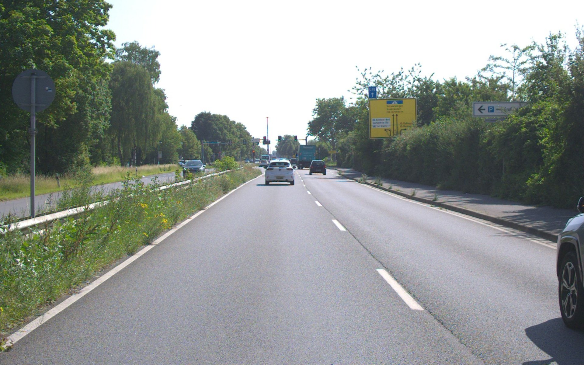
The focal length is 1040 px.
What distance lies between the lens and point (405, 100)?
7903cm

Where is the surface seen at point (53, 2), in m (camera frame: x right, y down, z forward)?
(-13.51, -10.01, 59.49)

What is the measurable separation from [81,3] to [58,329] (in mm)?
54893

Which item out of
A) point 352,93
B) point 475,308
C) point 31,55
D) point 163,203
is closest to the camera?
point 475,308

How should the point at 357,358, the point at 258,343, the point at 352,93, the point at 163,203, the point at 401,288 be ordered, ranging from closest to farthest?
the point at 357,358 → the point at 258,343 → the point at 401,288 → the point at 163,203 → the point at 352,93

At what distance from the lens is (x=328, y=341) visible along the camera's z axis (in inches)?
355

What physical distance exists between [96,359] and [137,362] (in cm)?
33

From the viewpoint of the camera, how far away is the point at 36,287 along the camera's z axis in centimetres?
1046

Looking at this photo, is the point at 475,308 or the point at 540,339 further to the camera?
the point at 475,308

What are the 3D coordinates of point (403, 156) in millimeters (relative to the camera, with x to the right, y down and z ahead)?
(8028, -1592, 73677)

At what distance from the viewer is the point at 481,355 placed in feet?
27.7

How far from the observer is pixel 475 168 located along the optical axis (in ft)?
151

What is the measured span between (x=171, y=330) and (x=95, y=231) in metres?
4.91

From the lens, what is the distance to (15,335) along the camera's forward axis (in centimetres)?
914

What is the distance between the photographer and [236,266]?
600 inches

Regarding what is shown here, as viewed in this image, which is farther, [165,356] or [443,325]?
[443,325]

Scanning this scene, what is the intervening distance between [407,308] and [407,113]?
2704 inches

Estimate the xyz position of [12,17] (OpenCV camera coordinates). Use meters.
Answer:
(-14.83, -8.57, 55.74)

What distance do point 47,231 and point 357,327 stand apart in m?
5.04

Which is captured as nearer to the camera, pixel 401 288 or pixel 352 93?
pixel 401 288

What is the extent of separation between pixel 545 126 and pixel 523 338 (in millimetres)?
26215

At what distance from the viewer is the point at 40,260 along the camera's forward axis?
11084 millimetres

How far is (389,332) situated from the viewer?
31.0 ft
